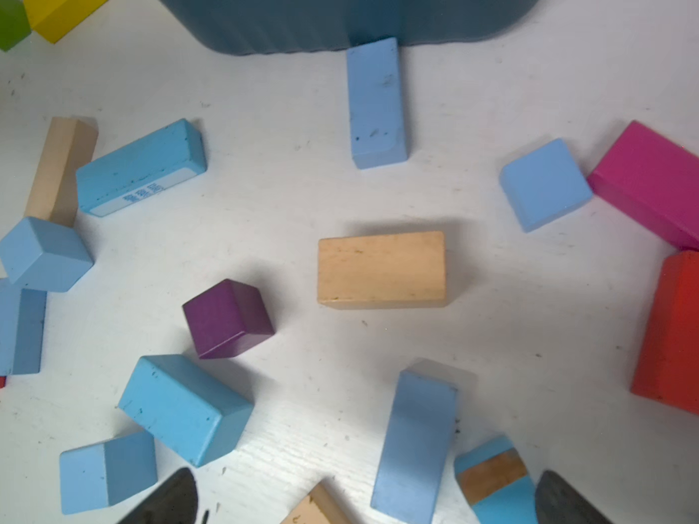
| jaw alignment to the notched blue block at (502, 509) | right 56mm; down 51mm |
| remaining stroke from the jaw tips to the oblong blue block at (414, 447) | 49mm |
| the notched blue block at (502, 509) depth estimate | 143mm |
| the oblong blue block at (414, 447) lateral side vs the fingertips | right |
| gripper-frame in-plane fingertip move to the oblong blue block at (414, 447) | right 21mm; down 39mm |
